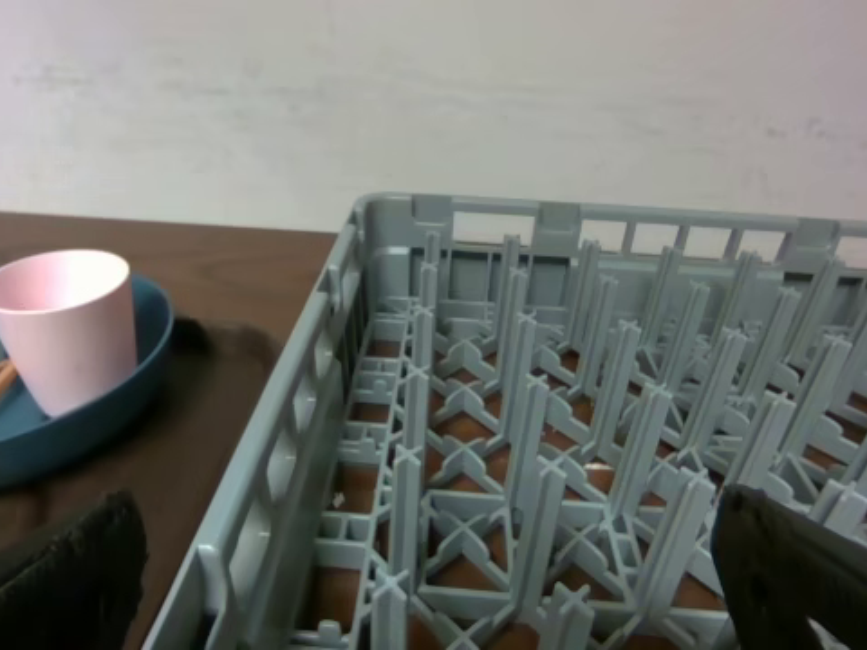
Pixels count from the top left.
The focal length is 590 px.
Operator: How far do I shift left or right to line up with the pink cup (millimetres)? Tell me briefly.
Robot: Roughly 176 millimetres to the left for the pink cup.
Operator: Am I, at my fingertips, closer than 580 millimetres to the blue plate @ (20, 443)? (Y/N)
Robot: Y.
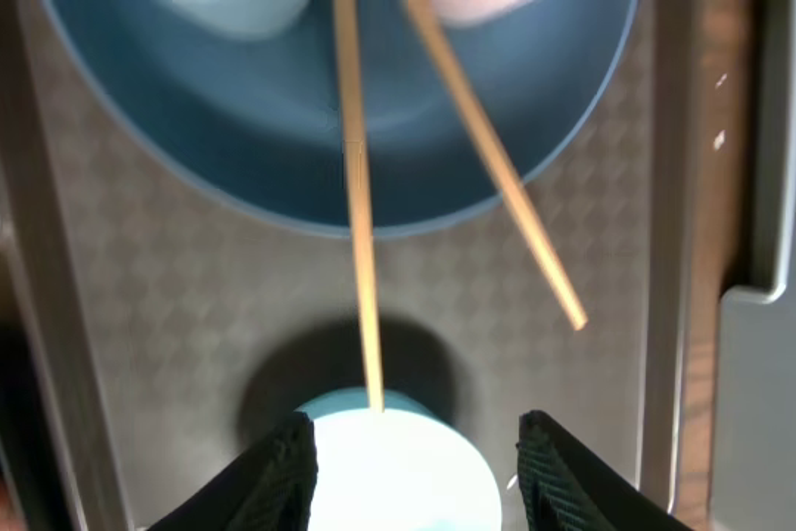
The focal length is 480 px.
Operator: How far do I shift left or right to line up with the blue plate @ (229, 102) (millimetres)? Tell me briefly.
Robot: Roughly 74 millimetres to the left for the blue plate @ (229, 102).
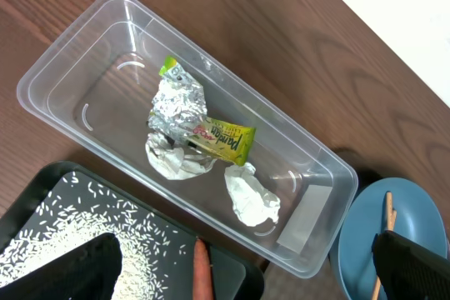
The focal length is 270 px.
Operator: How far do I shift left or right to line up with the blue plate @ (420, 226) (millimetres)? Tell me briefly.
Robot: Roughly 278 millimetres to the right for the blue plate.
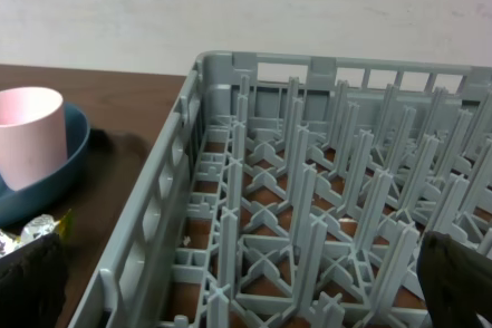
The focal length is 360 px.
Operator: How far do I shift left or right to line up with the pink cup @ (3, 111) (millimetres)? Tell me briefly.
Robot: Roughly 216 millimetres to the left for the pink cup.
